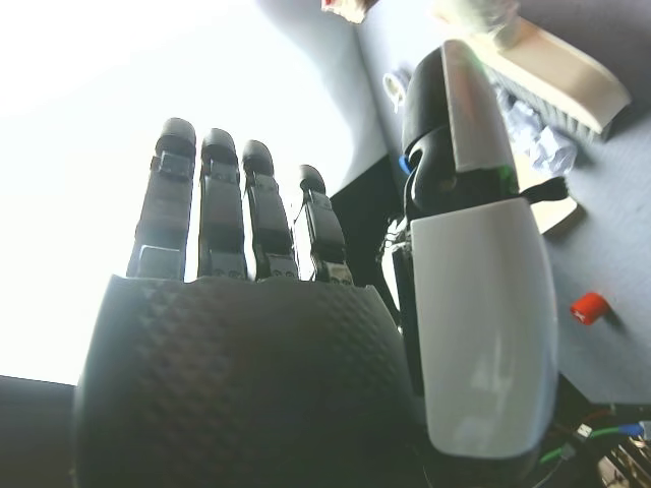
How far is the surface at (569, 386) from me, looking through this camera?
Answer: ~27.4 inches.
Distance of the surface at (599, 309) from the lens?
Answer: ~16.2 inches.
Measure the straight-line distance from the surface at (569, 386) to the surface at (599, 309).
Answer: ~15.6 inches.
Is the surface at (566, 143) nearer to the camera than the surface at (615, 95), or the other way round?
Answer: The surface at (615, 95).
